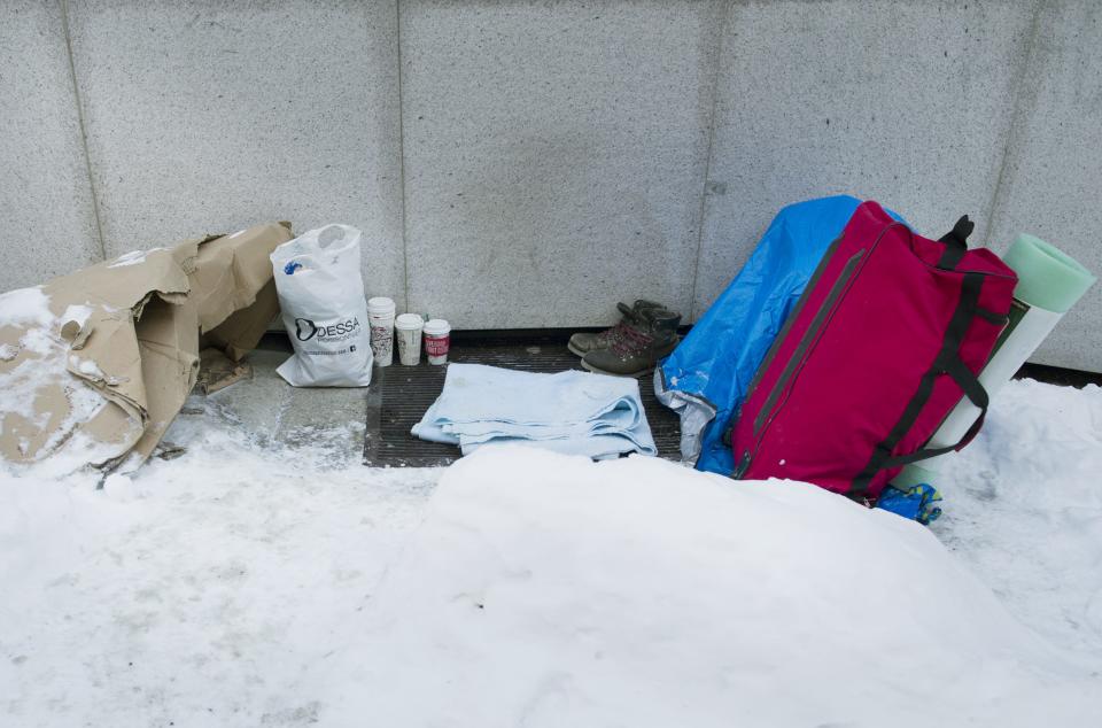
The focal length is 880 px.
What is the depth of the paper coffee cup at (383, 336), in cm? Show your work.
Edge pixels: (381, 296), (381, 367)
Physical size: about 31.0 cm
Size in pixels = 367 - 296 = 71 px
Depth = focal length * physical size / size in pixels = 880 * 31.0 / 71 = 384.2 cm
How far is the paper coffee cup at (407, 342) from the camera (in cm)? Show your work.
Edge pixels: (411, 313), (404, 365)
Physical size: about 23.4 cm
Size in pixels = sqrt((411 - 404)^2 + (365 - 313)^2) = 52 px
Depth = focal length * physical size / size in pixels = 880 * 23.4 / 52 = 396.0 cm
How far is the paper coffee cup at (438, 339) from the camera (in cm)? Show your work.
Edge pixels: (437, 318), (434, 365)
Physical size: about 20.8 cm
Size in pixels = sqrt((437 - 434)^2 + (365 - 318)^2) = 47 px
Depth = focal length * physical size / size in pixels = 880 * 20.8 / 47 = 389.4 cm
